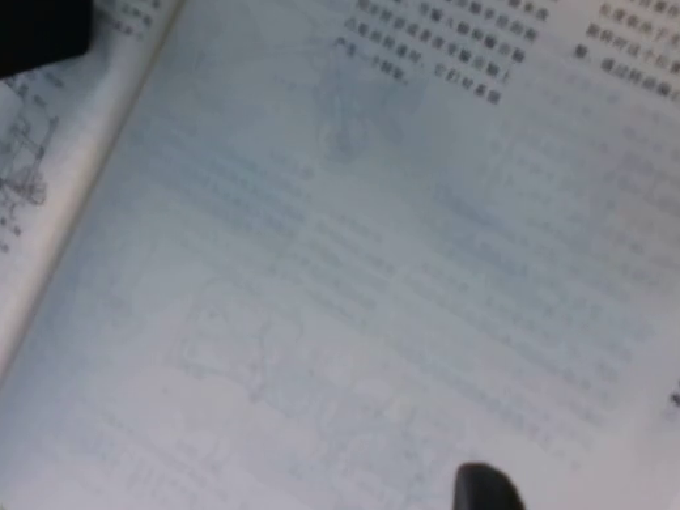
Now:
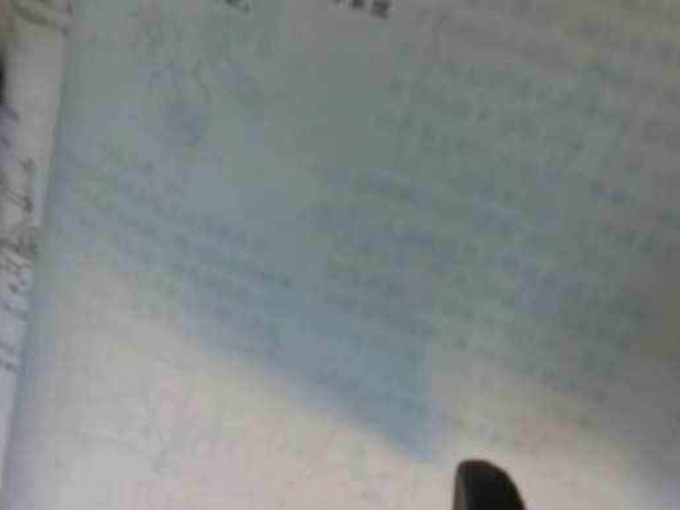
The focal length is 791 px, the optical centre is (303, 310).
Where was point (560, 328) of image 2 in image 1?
[473, 272]
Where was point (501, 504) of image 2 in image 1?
on the gripper
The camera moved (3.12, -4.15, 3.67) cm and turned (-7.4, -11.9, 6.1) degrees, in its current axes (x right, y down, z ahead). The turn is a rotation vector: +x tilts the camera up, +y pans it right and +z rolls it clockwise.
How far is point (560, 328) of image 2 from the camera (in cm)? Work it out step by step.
Match in image 1: (473, 272)
Lens distortion: small
With the camera's turn undone = (473, 272) rotated by (7.4, 11.9, -6.1) degrees = (649, 133)
Disparity in y = 133 − 328 = -195 px
Pixels from centre = 133 − 310 = -177 px
Depth = (focal length × move down − pixels from centre × move ahead) / disparity = (791 × (-4.15) − (-177) × 3.67) / (-195) = (-3282.65 − (-649.59)) / (-195) = -2633.06 / (-195) = 13.5 cm
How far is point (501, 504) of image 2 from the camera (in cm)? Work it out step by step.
Match in image 1: it moves with the camera, so can't triangulate
Depth ≈ 9.9 cm
